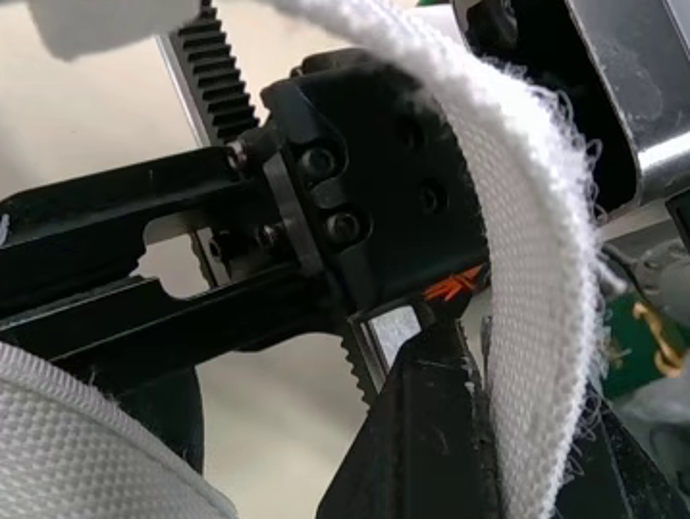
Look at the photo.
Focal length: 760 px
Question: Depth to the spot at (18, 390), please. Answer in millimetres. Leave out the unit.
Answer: 83

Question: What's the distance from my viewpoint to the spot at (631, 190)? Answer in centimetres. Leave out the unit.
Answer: 7.5

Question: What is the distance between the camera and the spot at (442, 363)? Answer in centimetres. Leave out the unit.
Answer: 8.1

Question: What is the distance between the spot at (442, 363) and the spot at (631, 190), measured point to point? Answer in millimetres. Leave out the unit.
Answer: 27

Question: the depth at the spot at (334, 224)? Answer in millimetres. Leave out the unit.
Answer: 104

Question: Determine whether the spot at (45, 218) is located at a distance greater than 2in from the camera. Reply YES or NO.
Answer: YES.

